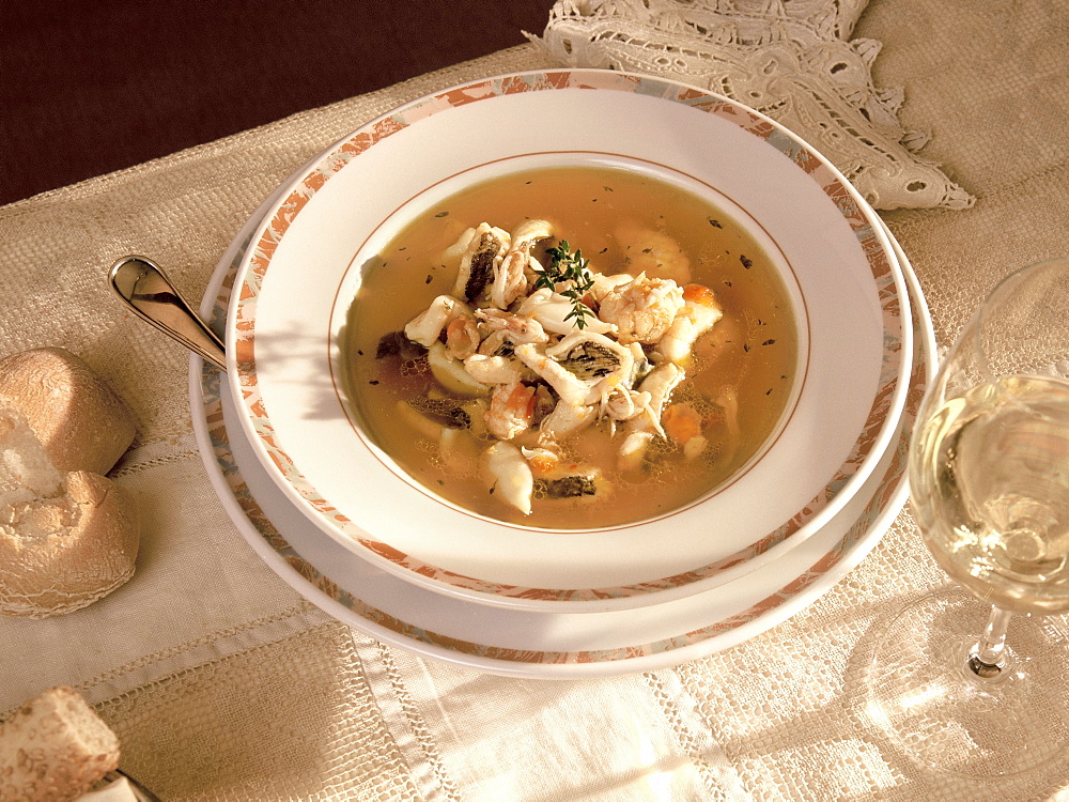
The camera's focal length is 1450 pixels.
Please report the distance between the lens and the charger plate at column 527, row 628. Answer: 49.7 centimeters
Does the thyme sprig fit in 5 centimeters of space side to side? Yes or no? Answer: yes
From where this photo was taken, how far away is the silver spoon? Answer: 53.1 centimeters
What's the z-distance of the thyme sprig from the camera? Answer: 55.9 centimeters
